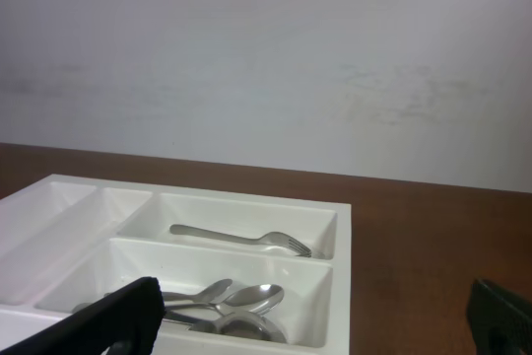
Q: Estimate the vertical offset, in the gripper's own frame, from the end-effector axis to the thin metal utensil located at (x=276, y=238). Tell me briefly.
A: Go 173 millimeters down.
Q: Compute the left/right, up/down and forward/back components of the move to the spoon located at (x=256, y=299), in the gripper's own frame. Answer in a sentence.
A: The gripper should go 55 millimeters to the left, 167 millimeters down and 161 millimeters forward.
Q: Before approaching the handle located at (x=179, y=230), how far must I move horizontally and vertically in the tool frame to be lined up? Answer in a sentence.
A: It's 177 millimeters to the left and 171 millimeters down in the gripper's frame.
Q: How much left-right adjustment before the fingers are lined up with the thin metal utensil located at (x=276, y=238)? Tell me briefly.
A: My estimate is 47 millimeters to the left.
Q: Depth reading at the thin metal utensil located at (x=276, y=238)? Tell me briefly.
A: Around 413 millimeters.
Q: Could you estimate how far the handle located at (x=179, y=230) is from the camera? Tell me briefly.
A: Maybe 425 millimeters.
